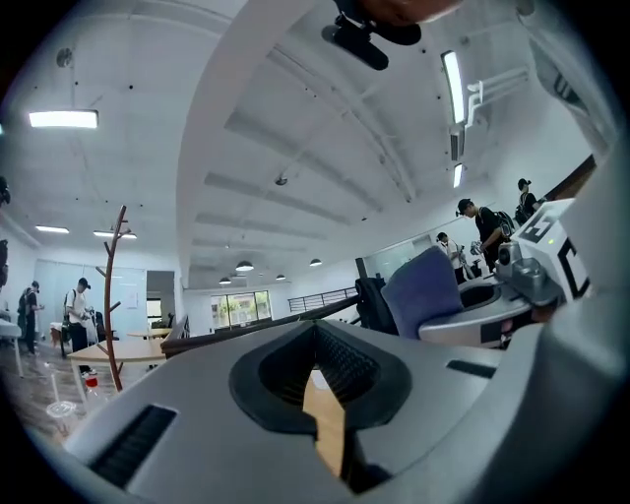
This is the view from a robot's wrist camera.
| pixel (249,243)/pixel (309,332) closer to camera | pixel (309,332) |
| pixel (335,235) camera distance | 630 cm |
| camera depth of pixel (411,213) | 450 cm |
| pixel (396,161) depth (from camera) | 262 cm |
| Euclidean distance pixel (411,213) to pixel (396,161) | 257 cm |
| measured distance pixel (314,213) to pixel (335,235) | 215 cm |
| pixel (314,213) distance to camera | 440 cm |
